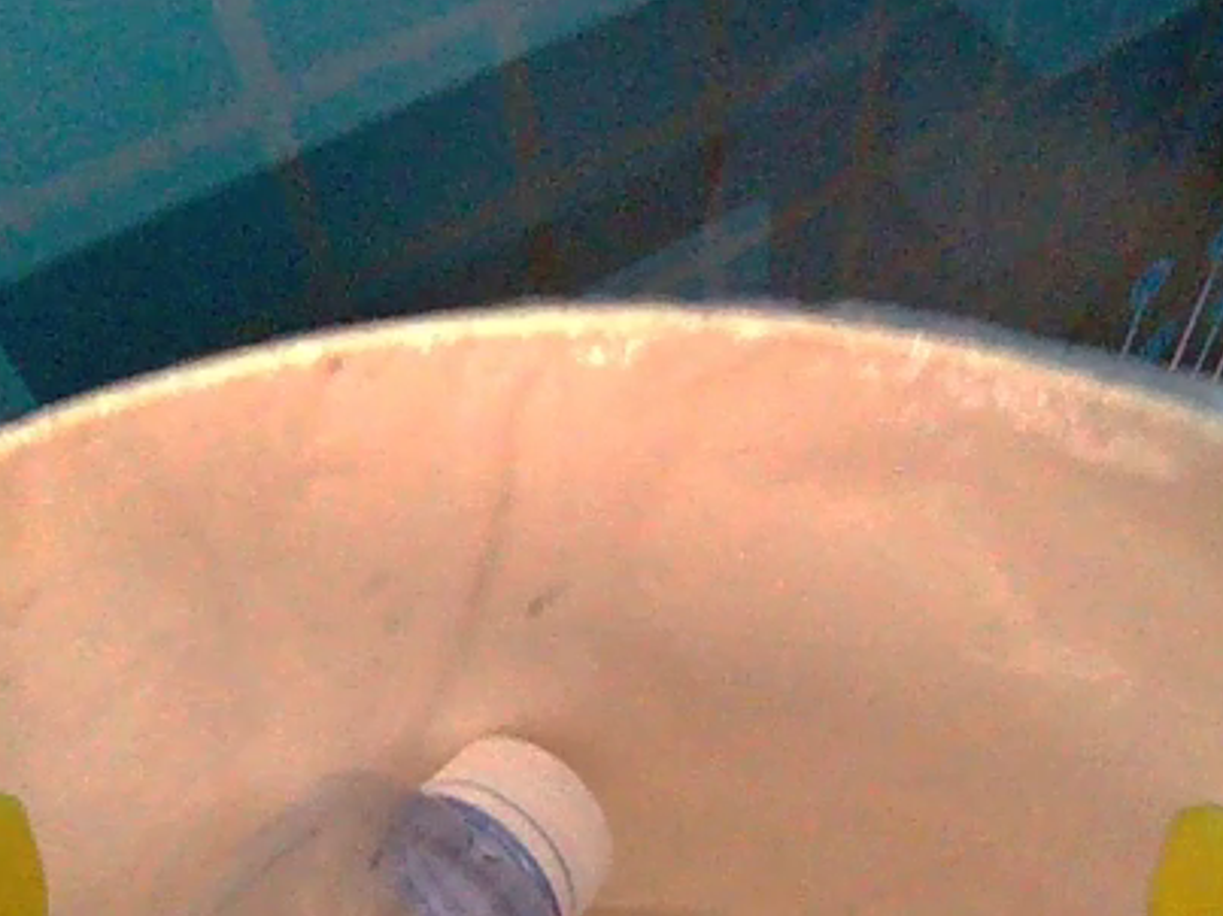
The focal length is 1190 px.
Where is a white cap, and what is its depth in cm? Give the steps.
Location: (499, 777)
Edges: (467, 750), (602, 881)
Span in the image = sqrt((602 - 467)^2 + (881 - 750)^2) = 188 px
Actual span: about 3.1 cm
Distance from the camera = focal length * actual span / span in the image = 1190 * 3.1 / 188 = 19.6 cm
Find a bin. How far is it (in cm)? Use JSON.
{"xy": [890, 620], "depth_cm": 15.6}
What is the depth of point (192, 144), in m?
0.155
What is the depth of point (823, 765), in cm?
18.0
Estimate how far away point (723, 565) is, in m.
0.158
